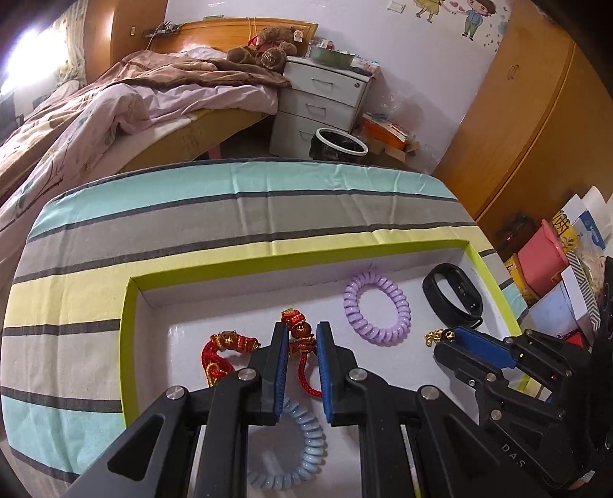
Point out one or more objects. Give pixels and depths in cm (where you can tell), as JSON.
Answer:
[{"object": "striped cloth", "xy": [230, 207], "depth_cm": 18.6}, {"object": "wooden wardrobe", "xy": [536, 126]}, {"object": "light blue coil tie", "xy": [306, 454]}, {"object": "bin", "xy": [339, 148], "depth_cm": 84.2}, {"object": "black wristband", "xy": [454, 297]}, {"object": "white drawer cabinet", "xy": [322, 96], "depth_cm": 87.8}]

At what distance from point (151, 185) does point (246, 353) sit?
17.7 centimetres

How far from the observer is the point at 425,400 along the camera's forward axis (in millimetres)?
61

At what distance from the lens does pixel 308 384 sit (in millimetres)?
120

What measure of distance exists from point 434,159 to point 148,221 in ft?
5.51

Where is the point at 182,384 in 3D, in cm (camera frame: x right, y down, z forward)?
(-6.5, 6.3, 10.4)

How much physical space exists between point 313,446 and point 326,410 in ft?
0.15

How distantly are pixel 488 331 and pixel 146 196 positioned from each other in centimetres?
34.8

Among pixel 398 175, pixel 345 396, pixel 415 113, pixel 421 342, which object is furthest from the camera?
pixel 415 113

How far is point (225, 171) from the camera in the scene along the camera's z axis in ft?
0.69

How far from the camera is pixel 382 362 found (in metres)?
0.14

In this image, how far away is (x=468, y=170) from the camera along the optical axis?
33.68 inches

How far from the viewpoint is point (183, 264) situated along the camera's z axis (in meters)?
0.15

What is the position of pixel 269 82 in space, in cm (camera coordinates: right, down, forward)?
(-15.1, -82.3, 79.4)

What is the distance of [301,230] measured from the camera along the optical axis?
19.0 centimetres

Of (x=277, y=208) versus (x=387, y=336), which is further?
(x=277, y=208)

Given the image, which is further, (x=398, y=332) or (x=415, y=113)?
(x=415, y=113)

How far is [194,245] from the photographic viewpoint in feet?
0.52
